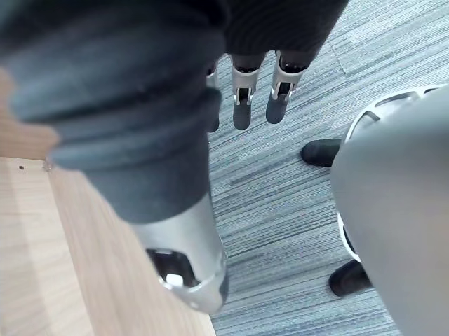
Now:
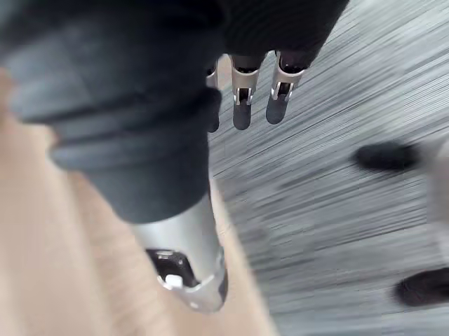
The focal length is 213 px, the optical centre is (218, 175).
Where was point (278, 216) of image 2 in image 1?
[228, 211]
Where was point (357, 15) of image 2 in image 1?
hidden
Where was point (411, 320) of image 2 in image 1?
[343, 308]
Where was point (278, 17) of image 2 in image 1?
on the gripper
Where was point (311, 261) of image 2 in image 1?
[258, 256]
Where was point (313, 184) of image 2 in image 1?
[263, 180]
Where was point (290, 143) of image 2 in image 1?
[244, 139]
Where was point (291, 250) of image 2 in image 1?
[239, 245]
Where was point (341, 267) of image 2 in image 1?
[284, 260]
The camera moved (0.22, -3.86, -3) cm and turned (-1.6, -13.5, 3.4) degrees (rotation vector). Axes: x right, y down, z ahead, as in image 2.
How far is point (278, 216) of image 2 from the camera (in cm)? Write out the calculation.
In image 1: (228, 211)
Lens distortion: small
With the camera's turn undone = (228, 211) rotated by (1.6, 13.5, -3.4) degrees = (282, 204)
Parallax in y = 204 - 216 = -12 px
Pixels from centre = 204 - 175 = 29 px
Depth = (focal length * move down - pixels from centre * move ahead) / parallax = (213 * (-3.86) - 29 * (-3)) / (-12) = (-822.18 - (-87)) / (-12) = -735.18 / (-12) = 61.3 cm
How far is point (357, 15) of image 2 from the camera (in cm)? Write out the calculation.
In image 1: hidden, so can't triangulate
Depth ≈ 52.6 cm
